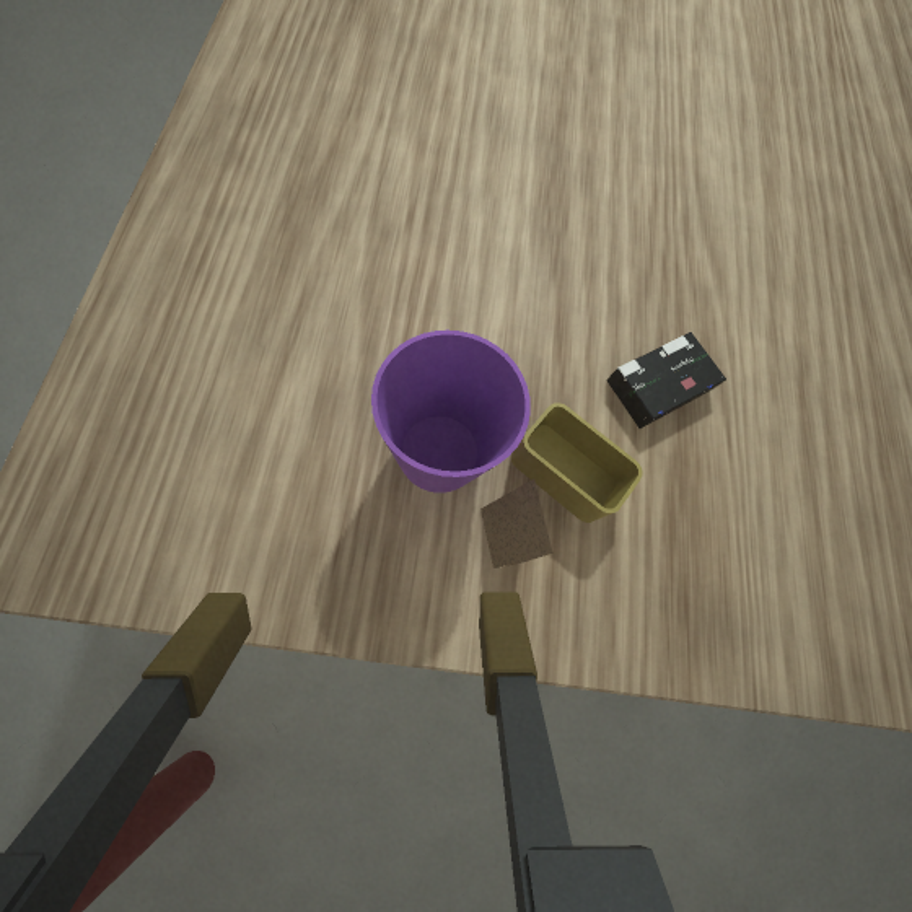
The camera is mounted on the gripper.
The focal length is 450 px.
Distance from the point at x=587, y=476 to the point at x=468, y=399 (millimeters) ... 110
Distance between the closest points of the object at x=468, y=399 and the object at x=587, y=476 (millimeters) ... 18
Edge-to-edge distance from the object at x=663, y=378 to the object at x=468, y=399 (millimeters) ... 118
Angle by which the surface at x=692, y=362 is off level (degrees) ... 0
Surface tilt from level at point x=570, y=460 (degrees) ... 0
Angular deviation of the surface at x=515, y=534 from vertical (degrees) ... 15
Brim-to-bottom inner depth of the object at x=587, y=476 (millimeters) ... 36
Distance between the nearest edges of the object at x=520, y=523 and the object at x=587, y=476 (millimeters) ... 27
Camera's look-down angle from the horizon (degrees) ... 71
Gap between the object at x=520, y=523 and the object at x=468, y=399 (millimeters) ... 21
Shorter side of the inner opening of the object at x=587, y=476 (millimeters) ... 40
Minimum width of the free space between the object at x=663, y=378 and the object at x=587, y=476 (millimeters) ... 47
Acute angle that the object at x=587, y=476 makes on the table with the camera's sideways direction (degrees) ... 40
